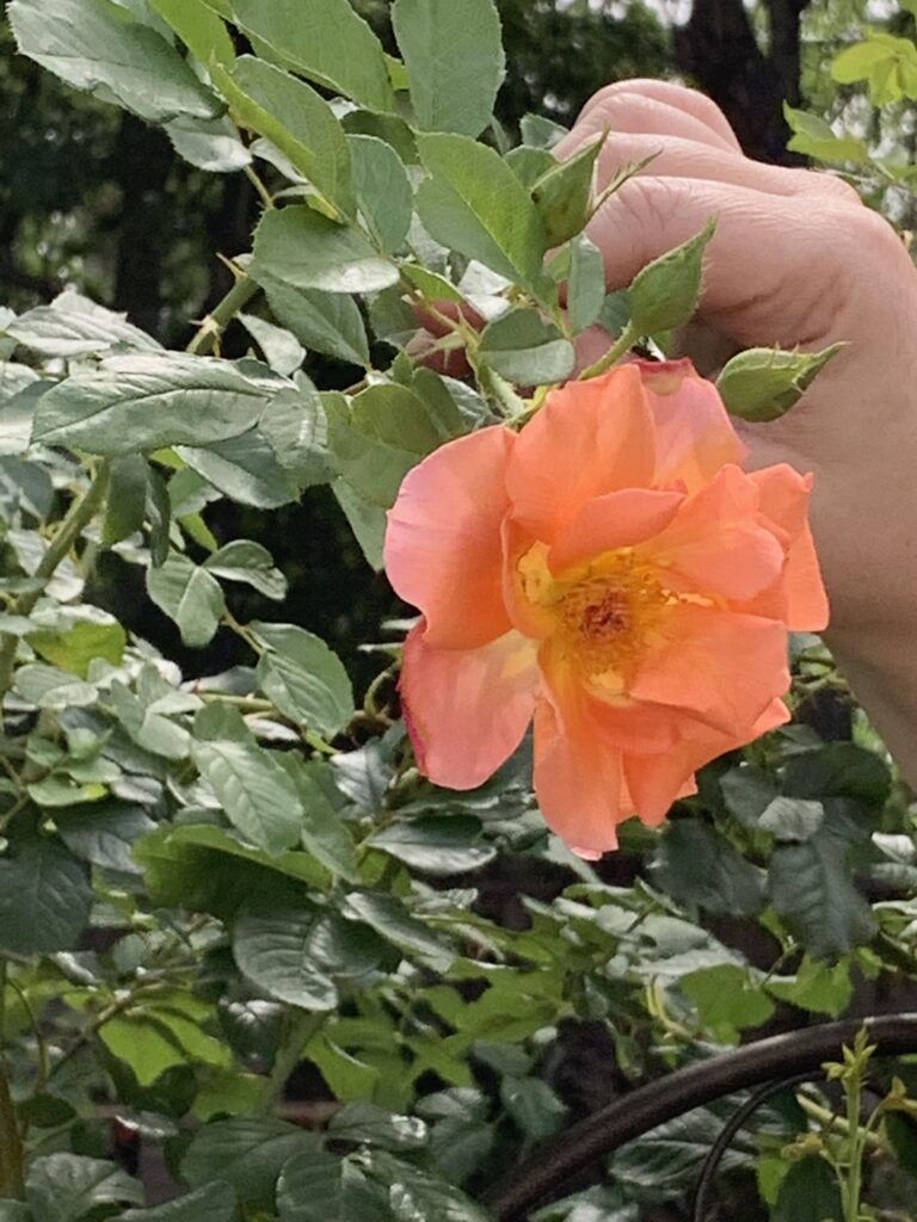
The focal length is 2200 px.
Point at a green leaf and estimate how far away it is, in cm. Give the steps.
Position in the image: (152, 405)
Edges: (37, 417), (282, 386)
Size in pixels = sqrt((282 - 37)^2 + (417 - 386)^2) = 247 px
Real size ≈ 5.0 cm
Distance = focal length * real size / size in pixels = 2200 * 5.0 / 247 = 44.5 cm
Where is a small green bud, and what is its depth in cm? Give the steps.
Position in the image: (769, 380)
Edges: (722, 399), (843, 346)
Size in pixels = sqrt((843 - 722)^2 + (399 - 346)^2) = 132 px
Real size ≈ 2.6 cm
Distance = focal length * real size / size in pixels = 2200 * 2.6 / 132 = 43.3 cm
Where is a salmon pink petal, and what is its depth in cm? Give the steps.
Position in the image: (454, 539)
Edges: (447, 647), (461, 439)
Size in pixels = sqrt((461 - 447)^2 + (647 - 439)^2) = 208 px
Real size ≈ 3.8 cm
Distance = focal length * real size / size in pixels = 2200 * 3.8 / 208 = 40.2 cm
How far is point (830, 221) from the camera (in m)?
0.548
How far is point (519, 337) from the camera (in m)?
0.441
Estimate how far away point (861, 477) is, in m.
0.581
